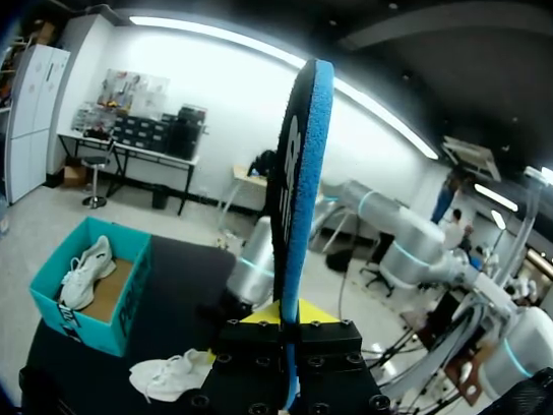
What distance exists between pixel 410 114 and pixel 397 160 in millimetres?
1023

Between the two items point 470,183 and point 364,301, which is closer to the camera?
point 364,301

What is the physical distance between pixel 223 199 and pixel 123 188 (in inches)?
65.26

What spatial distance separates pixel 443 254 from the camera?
1.630ft

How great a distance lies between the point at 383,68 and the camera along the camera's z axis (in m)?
2.68

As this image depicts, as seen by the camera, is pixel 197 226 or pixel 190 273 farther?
pixel 197 226

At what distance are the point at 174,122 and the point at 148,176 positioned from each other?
1.03 m

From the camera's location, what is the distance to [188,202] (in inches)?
125.42

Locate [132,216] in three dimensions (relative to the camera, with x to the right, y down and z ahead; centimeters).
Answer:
(-179.8, 8.1, 224.5)

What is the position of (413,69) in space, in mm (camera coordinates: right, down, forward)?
(2021, -2163, 2282)

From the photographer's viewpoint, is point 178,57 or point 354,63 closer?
point 178,57

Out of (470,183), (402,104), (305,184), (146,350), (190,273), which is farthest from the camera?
(470,183)

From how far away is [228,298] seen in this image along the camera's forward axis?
444 mm

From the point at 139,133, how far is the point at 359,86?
3.03m

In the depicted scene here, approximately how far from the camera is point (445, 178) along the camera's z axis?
371.1 cm

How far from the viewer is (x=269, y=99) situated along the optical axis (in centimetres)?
285.4

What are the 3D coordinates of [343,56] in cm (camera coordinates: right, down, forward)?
(93.6, -227.6, 251.5)

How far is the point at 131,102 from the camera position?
7.022 feet

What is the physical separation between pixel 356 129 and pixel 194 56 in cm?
287.2

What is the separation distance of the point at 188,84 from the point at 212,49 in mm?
637

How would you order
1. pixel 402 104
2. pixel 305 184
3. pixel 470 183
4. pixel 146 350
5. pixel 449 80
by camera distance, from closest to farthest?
pixel 305 184
pixel 146 350
pixel 449 80
pixel 402 104
pixel 470 183

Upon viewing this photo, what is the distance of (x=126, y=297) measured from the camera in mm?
421

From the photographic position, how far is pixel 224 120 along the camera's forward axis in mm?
2802
